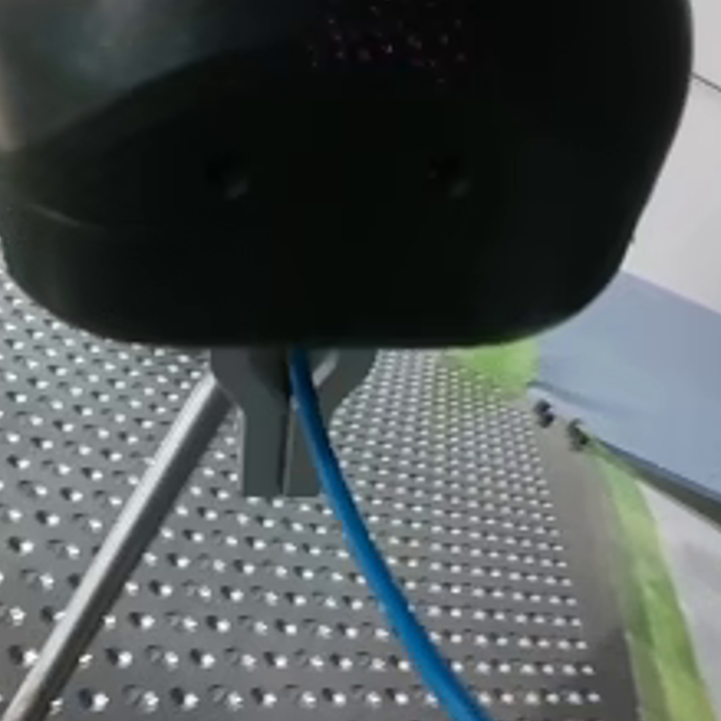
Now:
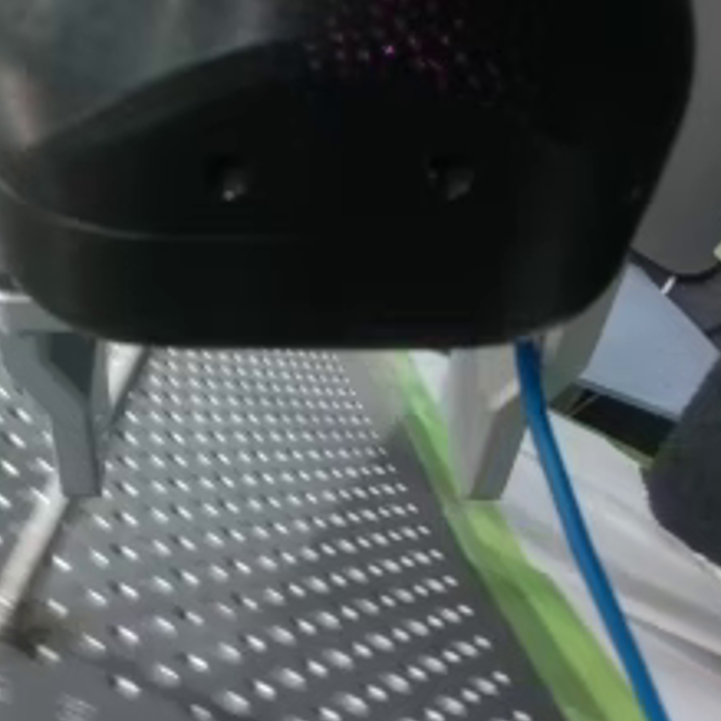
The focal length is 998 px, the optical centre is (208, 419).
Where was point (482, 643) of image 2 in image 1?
out of view
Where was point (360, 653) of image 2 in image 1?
out of view
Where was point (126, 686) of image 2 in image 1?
out of view
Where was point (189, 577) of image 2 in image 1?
out of view
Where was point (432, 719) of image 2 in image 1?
out of view
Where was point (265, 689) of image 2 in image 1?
out of view
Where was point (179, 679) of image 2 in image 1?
out of view
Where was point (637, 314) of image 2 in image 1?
out of view
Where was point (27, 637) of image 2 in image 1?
out of view
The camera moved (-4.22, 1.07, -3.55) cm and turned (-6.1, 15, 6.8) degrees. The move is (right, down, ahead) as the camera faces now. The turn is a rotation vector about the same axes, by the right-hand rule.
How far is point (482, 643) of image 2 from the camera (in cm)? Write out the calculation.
Match in image 1: out of view, so can't triangulate
Depth by eye ≈ 36.3 cm
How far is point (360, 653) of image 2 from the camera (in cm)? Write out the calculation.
Match in image 1: out of view, so can't triangulate
Depth by eye ≈ 31.3 cm
